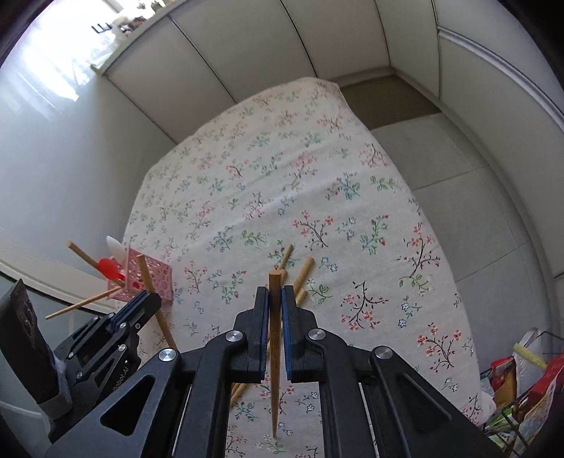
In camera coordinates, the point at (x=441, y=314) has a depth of 7 inches.
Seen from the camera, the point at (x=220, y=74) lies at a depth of 29 inches.
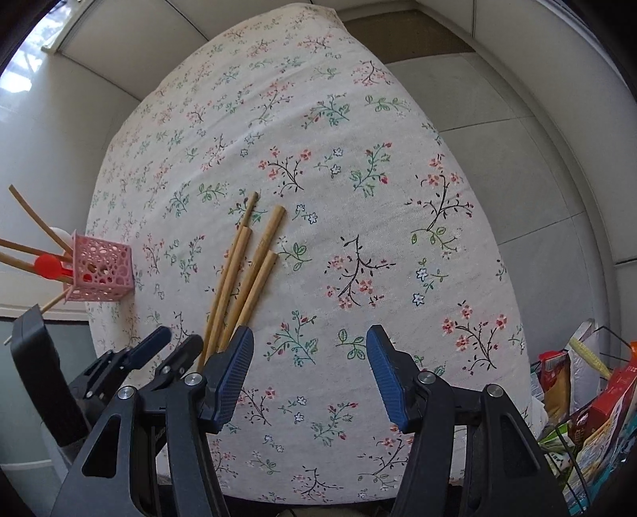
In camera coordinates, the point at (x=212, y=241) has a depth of 9 inches.
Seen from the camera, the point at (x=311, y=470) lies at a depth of 7 inches.
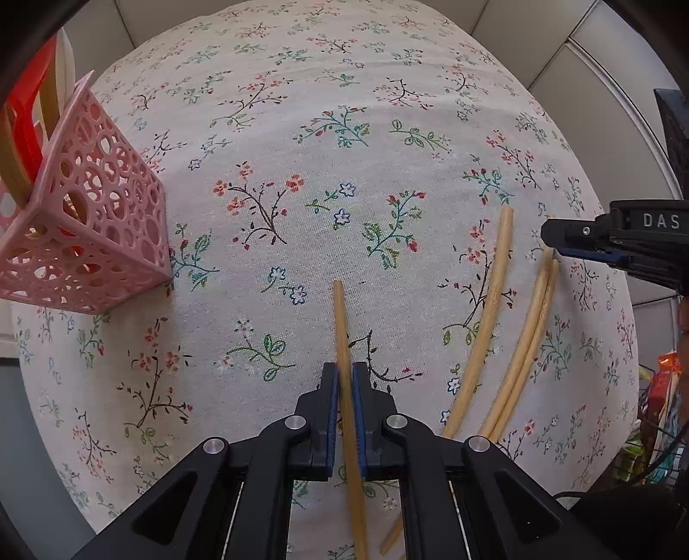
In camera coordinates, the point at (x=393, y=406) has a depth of 4 inches.
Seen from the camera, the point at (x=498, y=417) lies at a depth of 5 inches.
